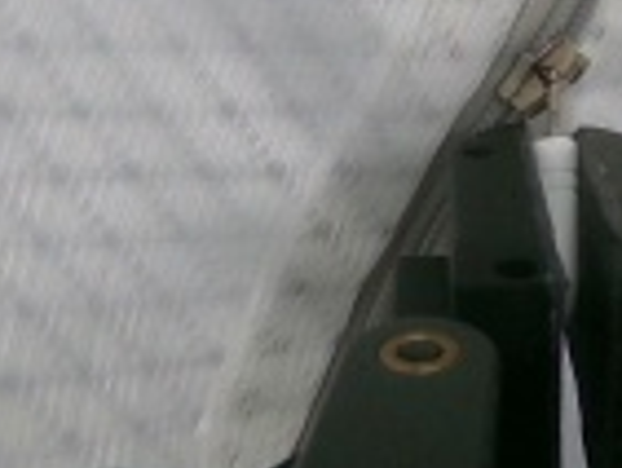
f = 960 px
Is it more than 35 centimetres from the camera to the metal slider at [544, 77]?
No
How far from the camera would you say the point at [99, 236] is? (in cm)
12.8
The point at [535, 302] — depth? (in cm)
8.3
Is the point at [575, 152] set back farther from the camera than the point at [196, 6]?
No
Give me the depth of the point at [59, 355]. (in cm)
12.1
